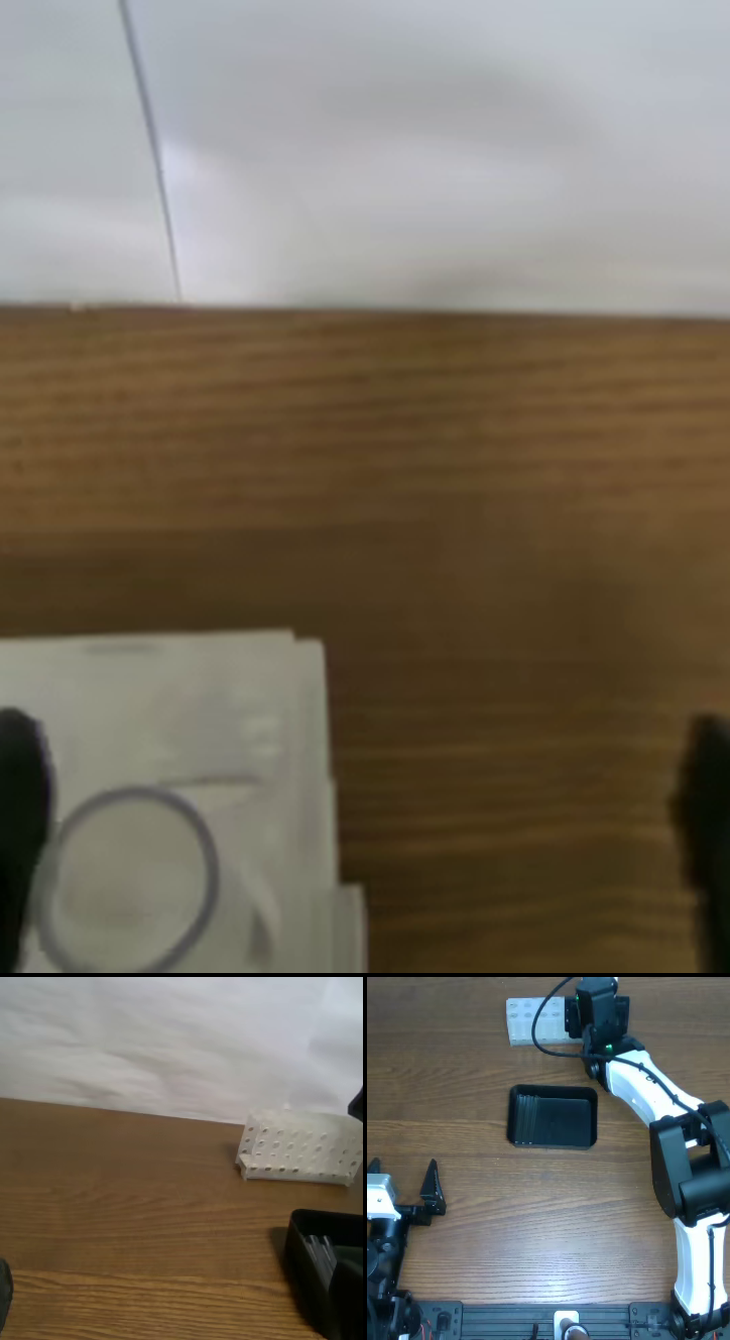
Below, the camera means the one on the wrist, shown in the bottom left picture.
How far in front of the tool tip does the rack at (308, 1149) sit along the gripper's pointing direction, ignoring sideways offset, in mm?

366 millimeters

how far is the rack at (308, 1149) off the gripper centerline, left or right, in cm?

17.7 centimeters right

